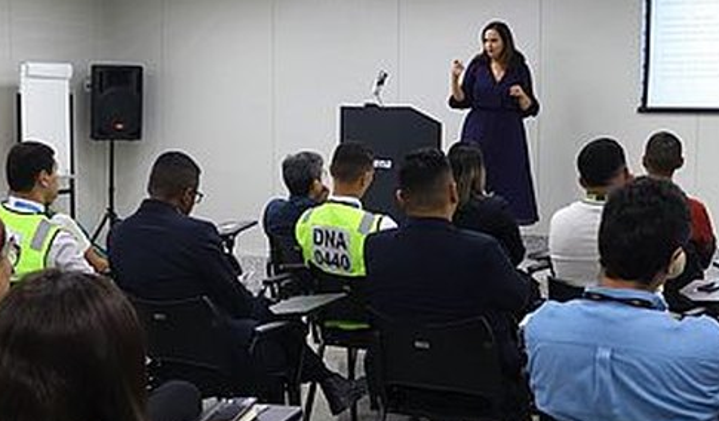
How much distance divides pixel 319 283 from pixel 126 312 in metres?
3.79

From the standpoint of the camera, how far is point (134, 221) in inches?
183

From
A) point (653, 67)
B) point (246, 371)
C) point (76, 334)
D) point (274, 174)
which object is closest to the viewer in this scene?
point (76, 334)

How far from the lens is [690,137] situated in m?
9.90

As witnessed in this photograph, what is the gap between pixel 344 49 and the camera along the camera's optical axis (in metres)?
11.3

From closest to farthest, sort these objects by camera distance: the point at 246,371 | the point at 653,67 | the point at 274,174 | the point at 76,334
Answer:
the point at 76,334, the point at 246,371, the point at 653,67, the point at 274,174

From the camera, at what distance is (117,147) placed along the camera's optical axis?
12.7m

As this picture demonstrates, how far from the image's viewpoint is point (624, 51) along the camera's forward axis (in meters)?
10.1

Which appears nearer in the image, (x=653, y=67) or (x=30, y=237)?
(x=30, y=237)

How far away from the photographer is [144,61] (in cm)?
1245

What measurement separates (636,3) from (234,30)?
3.72 metres

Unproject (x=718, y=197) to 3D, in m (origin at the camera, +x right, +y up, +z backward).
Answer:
(2.63, 0.09, -9.83)

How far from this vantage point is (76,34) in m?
12.3

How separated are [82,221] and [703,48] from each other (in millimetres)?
6011

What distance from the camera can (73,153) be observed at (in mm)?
12226

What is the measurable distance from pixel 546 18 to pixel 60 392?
9195 mm

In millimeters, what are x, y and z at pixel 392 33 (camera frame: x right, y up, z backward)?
(264, 1499, -11041)

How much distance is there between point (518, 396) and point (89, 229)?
8825 millimetres

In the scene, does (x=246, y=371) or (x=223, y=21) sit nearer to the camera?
(x=246, y=371)

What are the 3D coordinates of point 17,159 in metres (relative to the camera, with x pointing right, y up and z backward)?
(-1.35, 0.20, -4.95)

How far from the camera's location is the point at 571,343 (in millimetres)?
2835

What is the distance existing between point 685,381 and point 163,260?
2285mm

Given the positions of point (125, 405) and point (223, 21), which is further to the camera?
point (223, 21)
